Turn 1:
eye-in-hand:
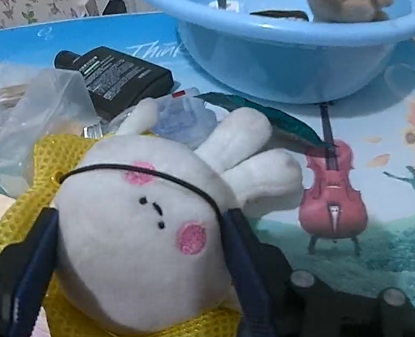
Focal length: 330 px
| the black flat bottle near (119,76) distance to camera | 25.0 centimeters. |
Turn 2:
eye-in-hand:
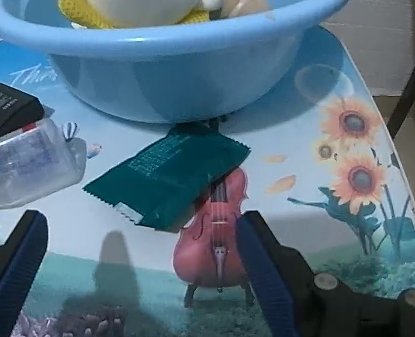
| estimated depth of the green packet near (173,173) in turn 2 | 17.5 centimeters. |
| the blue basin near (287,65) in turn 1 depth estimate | 19.6 centimeters. |
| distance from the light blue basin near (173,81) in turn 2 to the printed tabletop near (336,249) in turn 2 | 12.3 centimeters. |
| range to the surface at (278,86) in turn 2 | 24.0 centimeters. |
